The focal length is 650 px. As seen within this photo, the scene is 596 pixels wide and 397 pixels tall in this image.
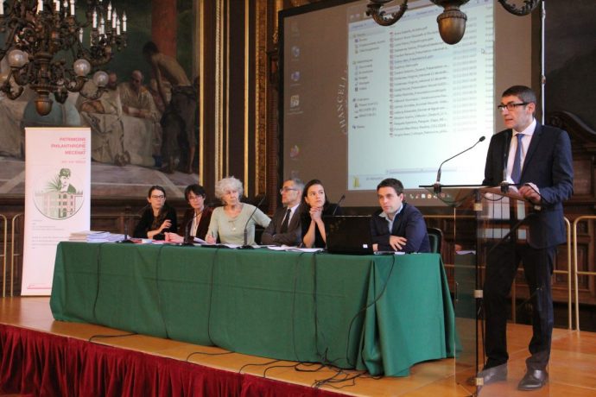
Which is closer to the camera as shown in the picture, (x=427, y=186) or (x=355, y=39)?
(x=427, y=186)

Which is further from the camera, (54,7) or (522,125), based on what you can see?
(54,7)

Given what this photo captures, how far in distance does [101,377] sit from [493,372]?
216 centimetres

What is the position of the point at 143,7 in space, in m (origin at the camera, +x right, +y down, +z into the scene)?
(-1.77, -2.19, 7.40)

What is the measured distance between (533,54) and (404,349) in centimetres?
305

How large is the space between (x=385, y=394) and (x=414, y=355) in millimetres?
512

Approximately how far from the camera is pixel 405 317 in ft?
10.0

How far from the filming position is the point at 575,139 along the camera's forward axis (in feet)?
19.7

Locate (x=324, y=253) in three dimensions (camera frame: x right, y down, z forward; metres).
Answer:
(0.13, 0.27, 3.21)

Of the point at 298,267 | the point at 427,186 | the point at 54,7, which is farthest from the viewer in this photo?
the point at 54,7

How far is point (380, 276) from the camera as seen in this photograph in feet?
9.56

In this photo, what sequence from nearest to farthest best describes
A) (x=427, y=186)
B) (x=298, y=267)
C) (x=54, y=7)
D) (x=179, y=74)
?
(x=427, y=186)
(x=298, y=267)
(x=54, y=7)
(x=179, y=74)

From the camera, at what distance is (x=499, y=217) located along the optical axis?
2.62m

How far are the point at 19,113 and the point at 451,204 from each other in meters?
4.91

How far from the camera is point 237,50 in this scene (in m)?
8.25

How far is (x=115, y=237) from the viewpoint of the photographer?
15.1 feet

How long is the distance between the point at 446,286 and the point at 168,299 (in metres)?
1.62

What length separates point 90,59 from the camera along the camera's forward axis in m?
5.17

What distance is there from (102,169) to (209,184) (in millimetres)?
1441

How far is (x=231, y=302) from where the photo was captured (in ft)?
11.5

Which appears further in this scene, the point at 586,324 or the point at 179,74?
the point at 179,74

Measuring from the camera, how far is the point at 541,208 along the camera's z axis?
261cm

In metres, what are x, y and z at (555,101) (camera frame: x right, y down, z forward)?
(2.51, -0.94, 6.28)
